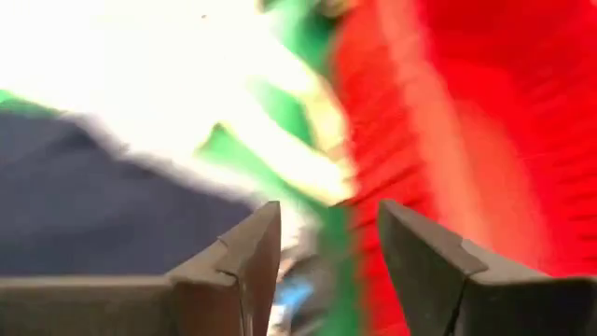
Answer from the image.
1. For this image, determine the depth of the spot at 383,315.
Around 13.8 inches.
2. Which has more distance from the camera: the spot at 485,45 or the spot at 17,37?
The spot at 485,45.
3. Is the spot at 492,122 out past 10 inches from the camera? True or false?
True.
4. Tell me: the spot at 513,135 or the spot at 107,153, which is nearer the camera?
The spot at 107,153.
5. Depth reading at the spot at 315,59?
Around 20.6 inches.
